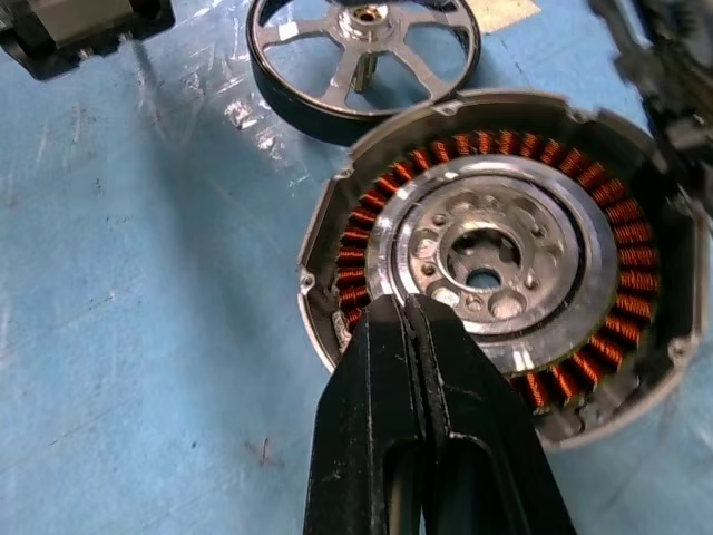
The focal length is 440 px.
**Question:** How far is the spoked rotor at (362, 55) from me, looking through this camera? No need to be exact. Spell it out.
**Answer:** fifteen centimetres

**Question:** Calculate the distance from the spoked rotor at (362, 55) to the surface at (196, 145). No need to be exact. Spell it out.
**Answer:** eight centimetres

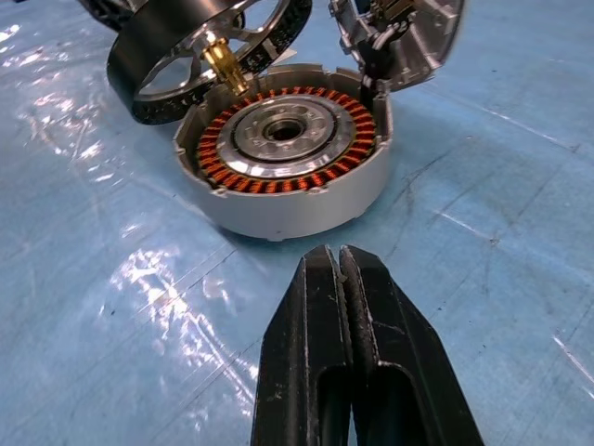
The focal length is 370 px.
**Question:** How far is the motor housing at (283, 154) from me, looking through this camera? No need to be exact. Spell it out.
**Answer:** fifteen centimetres

**Question:** Calculate the distance from the surface at (62, 111) to the motor housing at (283, 154). No need to be exact. Spell it out.
**Answer:** nineteen centimetres

